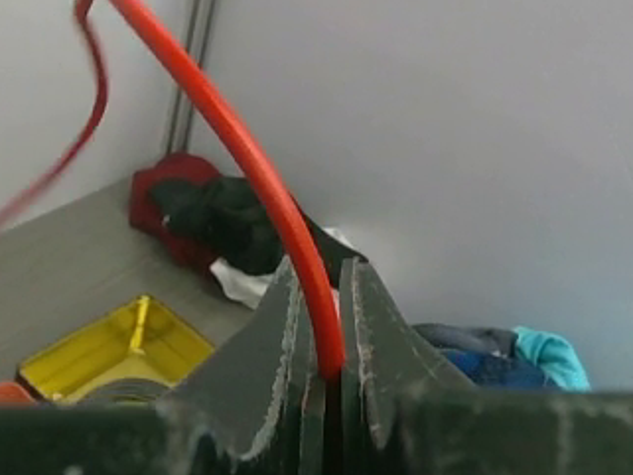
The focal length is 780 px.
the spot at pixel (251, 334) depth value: 10.1 centimetres
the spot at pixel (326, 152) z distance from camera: 99.4 centimetres
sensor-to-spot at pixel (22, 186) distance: 94.1 centimetres
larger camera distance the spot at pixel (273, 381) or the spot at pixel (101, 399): the spot at pixel (101, 399)
